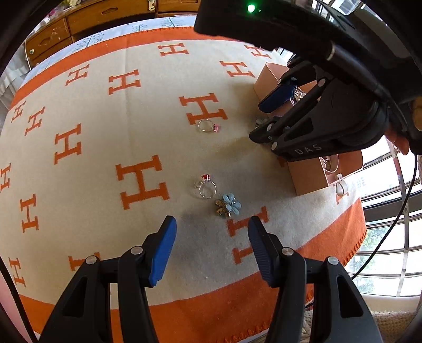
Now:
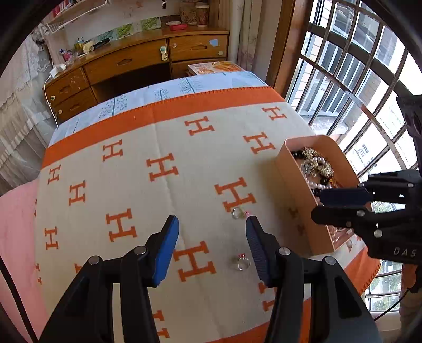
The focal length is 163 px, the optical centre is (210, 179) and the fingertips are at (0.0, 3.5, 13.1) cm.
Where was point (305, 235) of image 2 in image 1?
[288, 168]
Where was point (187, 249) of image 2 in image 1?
[135, 165]
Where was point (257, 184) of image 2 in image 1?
[230, 103]
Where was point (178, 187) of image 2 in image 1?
[138, 98]
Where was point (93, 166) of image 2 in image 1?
[55, 91]
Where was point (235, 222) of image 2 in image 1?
[199, 135]
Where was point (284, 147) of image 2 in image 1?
[265, 67]
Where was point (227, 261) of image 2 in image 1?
[186, 184]
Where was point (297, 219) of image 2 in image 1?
[276, 147]
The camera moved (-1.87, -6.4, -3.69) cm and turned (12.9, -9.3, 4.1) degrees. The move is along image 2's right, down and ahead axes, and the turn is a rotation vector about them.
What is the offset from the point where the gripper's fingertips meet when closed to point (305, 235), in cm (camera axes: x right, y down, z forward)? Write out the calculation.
In image 1: (288, 168)
Lens distortion: too large to triangulate
Depth by eye ~ 19.8 cm
Right of the camera ~ 14.0 cm
Down from the camera ~ 8.2 cm
Offset = (right, down, depth) - fingertips = (14.0, 8.2, 19.8) - (0.0, 3.5, 13.1) = (14.0, 4.7, 6.7) cm
Would closing now pinch that exact spot? no
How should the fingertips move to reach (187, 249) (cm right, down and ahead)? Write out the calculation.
In image 1: (135, 165)
Lens distortion: too large to triangulate
Depth by eye ~ 19.1 cm
Right of the camera ~ -2.8 cm
Down from the camera ~ 8.9 cm
Offset = (right, down, depth) - fingertips = (-2.8, 8.9, 19.1) - (0.0, 3.5, 13.1) = (-2.8, 5.4, 6.0) cm
Would closing now pinch that exact spot? no
